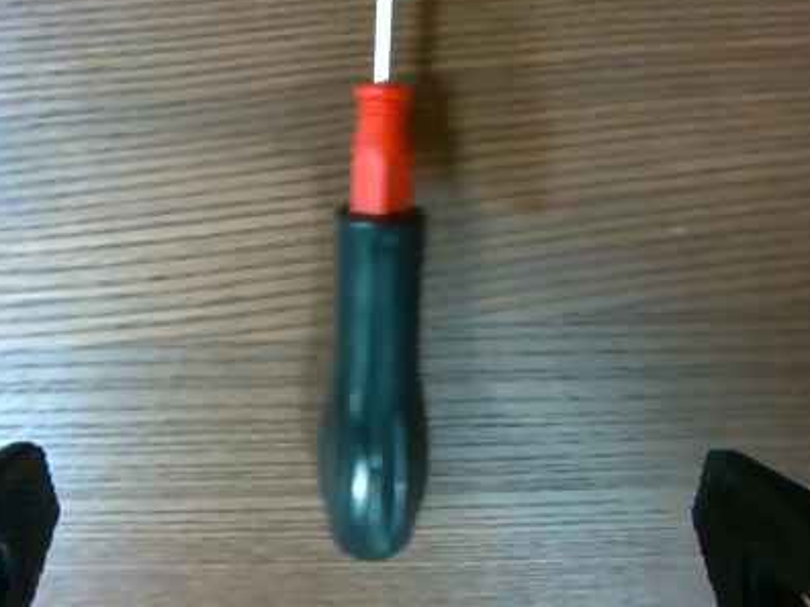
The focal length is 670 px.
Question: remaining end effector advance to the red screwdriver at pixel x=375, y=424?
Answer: About 32 mm.

